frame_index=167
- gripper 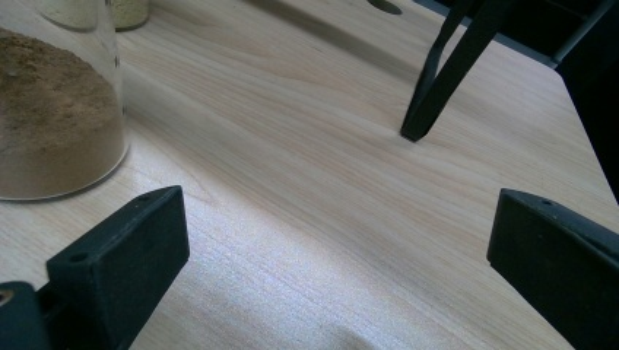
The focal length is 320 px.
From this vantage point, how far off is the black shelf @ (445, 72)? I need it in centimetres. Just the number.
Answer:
17.2
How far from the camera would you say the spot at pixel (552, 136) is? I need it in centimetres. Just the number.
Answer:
28.1
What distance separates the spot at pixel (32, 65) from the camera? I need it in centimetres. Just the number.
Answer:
8.5
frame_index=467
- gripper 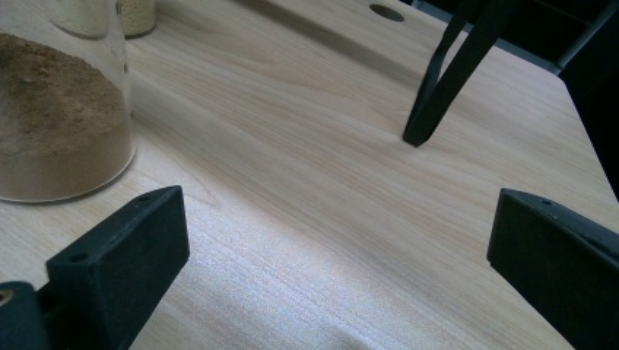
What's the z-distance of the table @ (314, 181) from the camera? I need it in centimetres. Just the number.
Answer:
16.4
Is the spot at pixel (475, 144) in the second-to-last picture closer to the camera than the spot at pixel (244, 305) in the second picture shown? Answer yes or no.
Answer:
no
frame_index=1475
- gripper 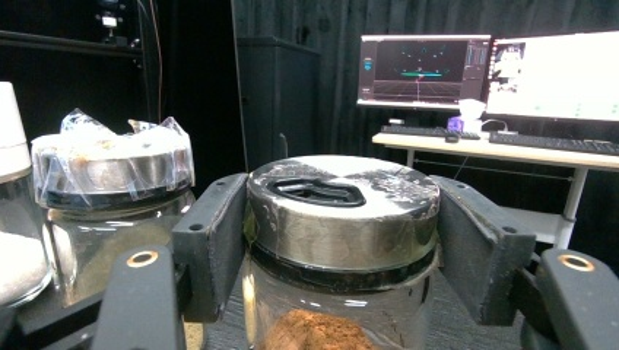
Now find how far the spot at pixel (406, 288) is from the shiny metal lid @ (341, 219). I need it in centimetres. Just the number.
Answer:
2.5
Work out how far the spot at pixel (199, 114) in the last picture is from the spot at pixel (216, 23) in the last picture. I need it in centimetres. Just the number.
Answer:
38.7
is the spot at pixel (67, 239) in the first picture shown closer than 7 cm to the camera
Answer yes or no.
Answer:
no
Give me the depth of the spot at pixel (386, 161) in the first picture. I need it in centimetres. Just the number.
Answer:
18.7
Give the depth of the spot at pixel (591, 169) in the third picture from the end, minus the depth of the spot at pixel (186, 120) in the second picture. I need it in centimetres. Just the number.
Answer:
8.9
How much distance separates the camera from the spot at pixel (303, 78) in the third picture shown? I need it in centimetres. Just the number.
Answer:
176.3
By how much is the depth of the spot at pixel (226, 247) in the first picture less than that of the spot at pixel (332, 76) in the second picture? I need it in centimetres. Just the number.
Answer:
12.0
